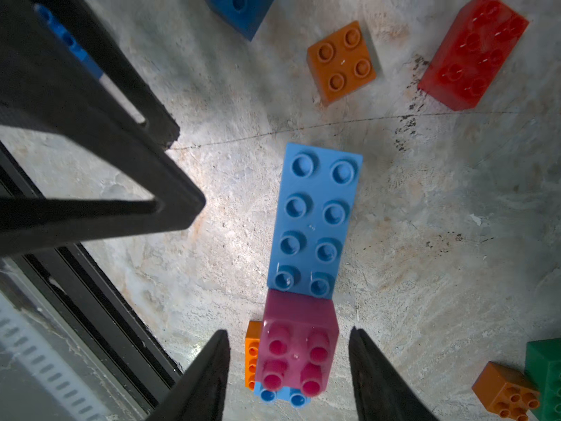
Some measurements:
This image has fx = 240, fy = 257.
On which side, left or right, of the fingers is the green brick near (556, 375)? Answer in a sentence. The green brick near (556, 375) lies to the gripper's right.
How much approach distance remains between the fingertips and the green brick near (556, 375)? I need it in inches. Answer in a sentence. The forward offset of the green brick near (556, 375) from the gripper's fingertips along the gripper's pointing direction is 2.1in.
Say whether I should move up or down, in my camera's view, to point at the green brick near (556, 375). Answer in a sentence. In image space, the end effector points at the green brick near (556, 375) after moving down.
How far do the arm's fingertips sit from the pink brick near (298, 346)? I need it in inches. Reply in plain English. Straight-line range from the fingertips to the pink brick near (298, 346): 0.3in.
